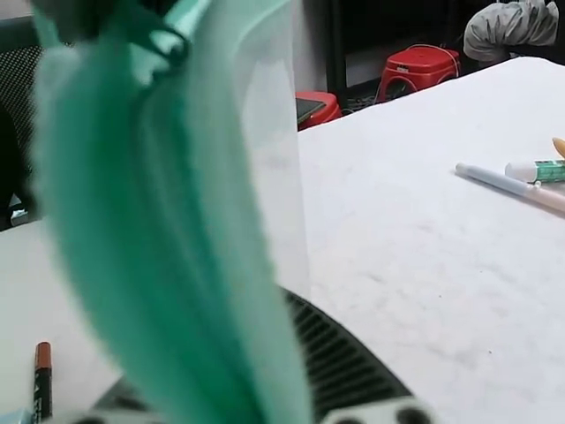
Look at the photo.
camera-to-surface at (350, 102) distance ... 2.079 m
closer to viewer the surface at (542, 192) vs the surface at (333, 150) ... The surface at (542, 192)
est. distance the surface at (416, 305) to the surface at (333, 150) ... 0.254 m
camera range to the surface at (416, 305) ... 0.281 m
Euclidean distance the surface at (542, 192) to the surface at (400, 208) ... 0.121 m
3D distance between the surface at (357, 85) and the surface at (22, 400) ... 2.110 m
